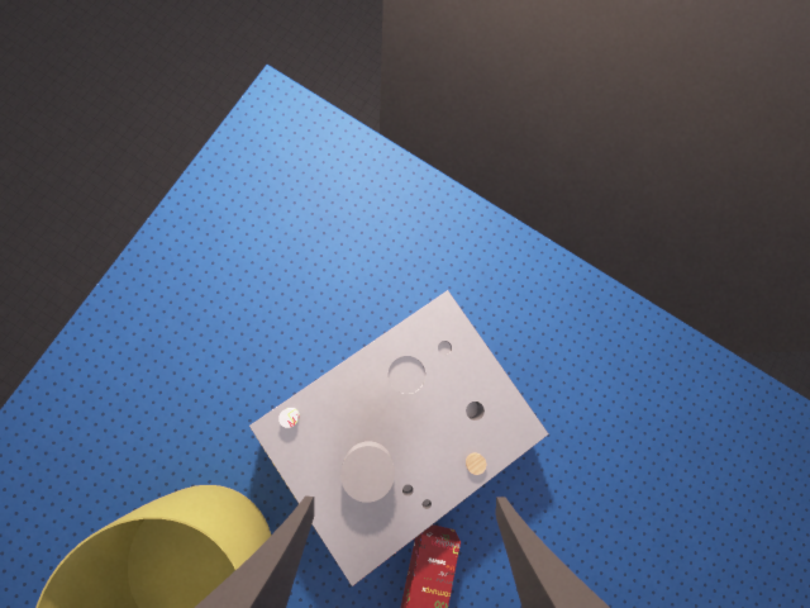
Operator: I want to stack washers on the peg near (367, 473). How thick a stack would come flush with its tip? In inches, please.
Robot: Around 0.8 inches.
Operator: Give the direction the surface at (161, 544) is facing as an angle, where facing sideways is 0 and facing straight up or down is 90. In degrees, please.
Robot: Around 90°.
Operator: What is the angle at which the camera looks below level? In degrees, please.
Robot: Around 81°.
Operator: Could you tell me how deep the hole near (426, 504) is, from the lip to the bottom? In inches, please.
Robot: Around 0.4 inches.
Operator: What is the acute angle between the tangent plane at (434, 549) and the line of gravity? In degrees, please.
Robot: Around 90°.
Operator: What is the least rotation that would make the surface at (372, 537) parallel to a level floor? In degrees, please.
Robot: Around 0°.
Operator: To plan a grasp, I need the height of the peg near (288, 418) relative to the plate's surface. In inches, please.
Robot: Around 0.4 inches.
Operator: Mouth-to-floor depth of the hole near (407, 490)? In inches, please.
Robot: Around 0.5 inches.
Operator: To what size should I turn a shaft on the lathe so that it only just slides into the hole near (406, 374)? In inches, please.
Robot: Around 1.3 inches.
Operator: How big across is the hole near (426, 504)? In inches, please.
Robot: Around 0.3 inches.
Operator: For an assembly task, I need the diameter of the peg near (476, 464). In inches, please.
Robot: Around 0.7 inches.
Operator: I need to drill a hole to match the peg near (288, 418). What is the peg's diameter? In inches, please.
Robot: Around 0.6 inches.
